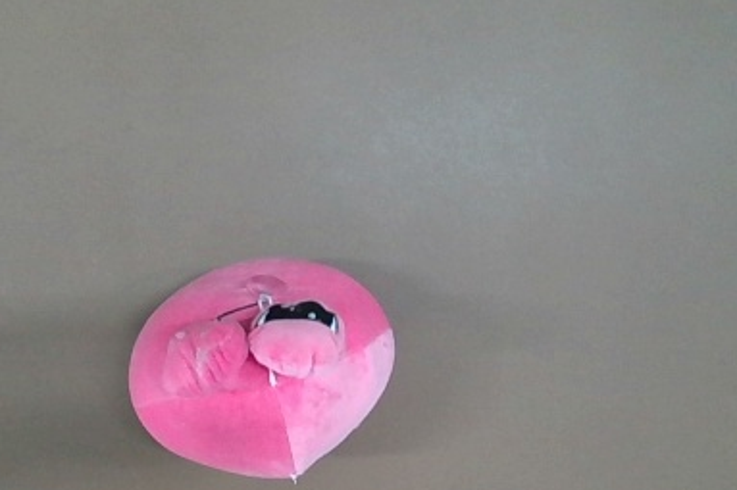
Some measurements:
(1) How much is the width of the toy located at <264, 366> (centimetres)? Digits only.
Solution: 17.4
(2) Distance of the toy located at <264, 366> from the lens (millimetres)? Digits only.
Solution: 449
